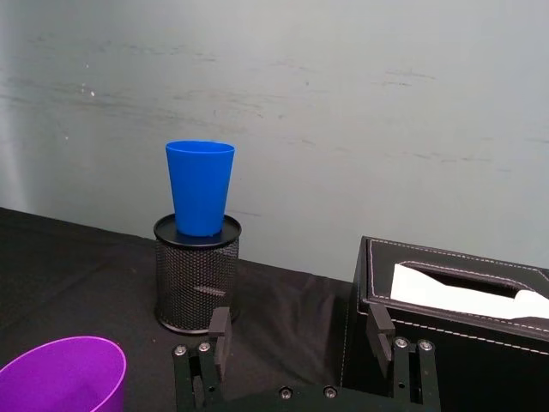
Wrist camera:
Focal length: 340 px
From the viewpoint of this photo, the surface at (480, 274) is 0.291 metres away.
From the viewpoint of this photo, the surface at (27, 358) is 0.187 metres away.
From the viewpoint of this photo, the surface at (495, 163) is 0.633 metres away.
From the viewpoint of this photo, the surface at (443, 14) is 0.580 metres away.
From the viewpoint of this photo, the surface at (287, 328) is 0.346 metres away.
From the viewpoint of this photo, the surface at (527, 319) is 0.236 metres away.
